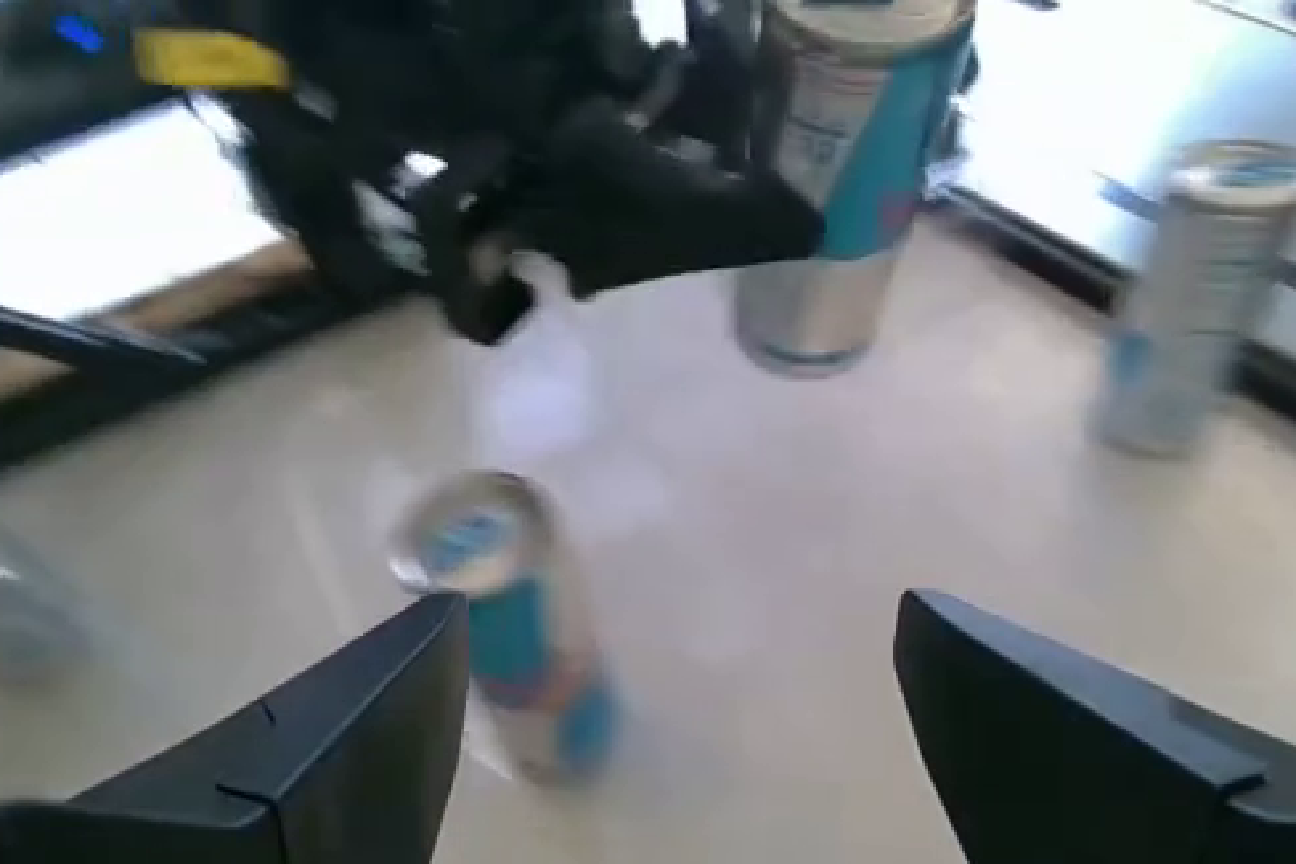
- What's the end-to-end length of the silver soda can at (1246,189) in cm? Round it. Leave out the unit.
= 14
- Could you tell me whether the silver soda can at (1246,189) would fit into a gap 4 cm wide?
= No.
- I want to know how far the silver soda can at (1246,189) is from the camera. (Unit: cm) Round it. Leave out the unit.
= 33
